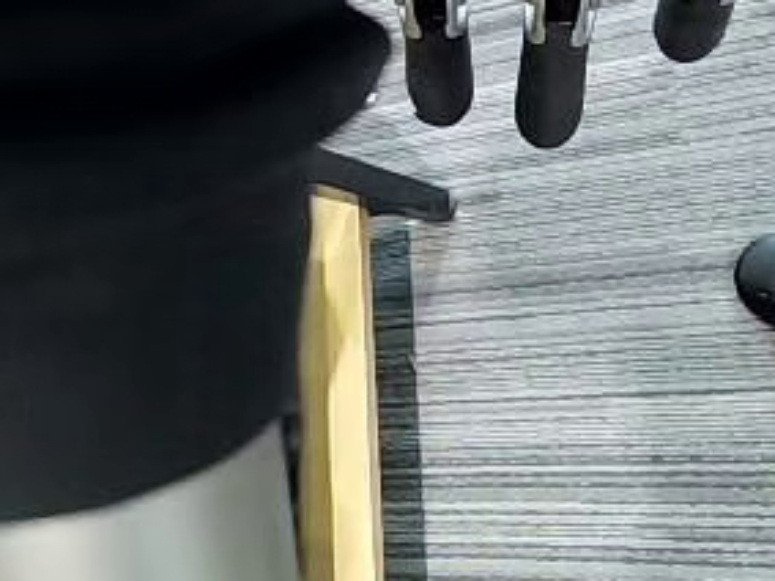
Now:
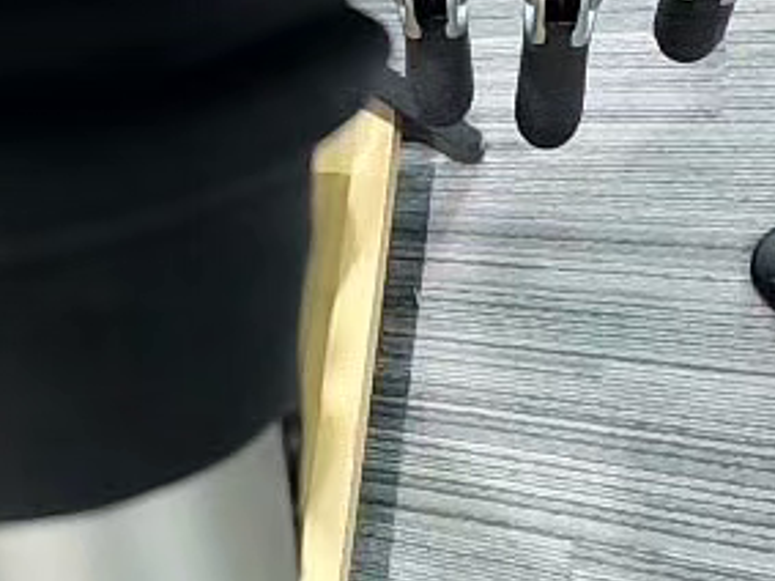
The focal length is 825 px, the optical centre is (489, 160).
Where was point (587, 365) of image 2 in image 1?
[593, 407]
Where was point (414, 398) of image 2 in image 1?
[428, 466]
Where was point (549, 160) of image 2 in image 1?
[521, 206]
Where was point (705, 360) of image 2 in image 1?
[707, 384]
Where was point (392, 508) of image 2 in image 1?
out of view
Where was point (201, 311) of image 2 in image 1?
on the gripper
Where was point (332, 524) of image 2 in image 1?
out of view
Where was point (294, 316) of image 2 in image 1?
on the gripper
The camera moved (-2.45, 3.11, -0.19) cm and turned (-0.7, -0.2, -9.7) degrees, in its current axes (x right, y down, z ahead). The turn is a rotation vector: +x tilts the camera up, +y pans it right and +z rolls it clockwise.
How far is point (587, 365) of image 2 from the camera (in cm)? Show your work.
Match in image 1: (593, 407)
Lens distortion: small
Corrected for the turn = (593, 407) rotated by (0.7, 0.2, 9.7) degrees = (553, 410)
Disparity in y = 410 - 365 = 45 px
Pixels from centre = 410 - 160 = 250 px
Depth = (focal length * move down - pixels from centre * move ahead) / disparity = (825 * 3.11 - 250 * (-0.19)) / 45 = (2565.75 - (-47.5)) / 45 = 2613.25 / 45 = 58.1 cm
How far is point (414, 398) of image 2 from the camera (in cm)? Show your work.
Match in image 1: (428, 466)
Lens distortion: small
Corrected for the turn = (428, 466) rotated by (0.7, 0.2, 9.7) degrees = (382, 440)
Disparity in y = 440 - 398 = 42 px
Pixels from centre = 440 - 160 = 280 px
Depth = (focal length * move down - pixels from centre * move ahead) / disparity = (825 * 3.11 - 280 * (-0.19)) / 42 = (2565.75 - (-53.2)) / 42 = 2618.95 / 42 = 62.4 cm
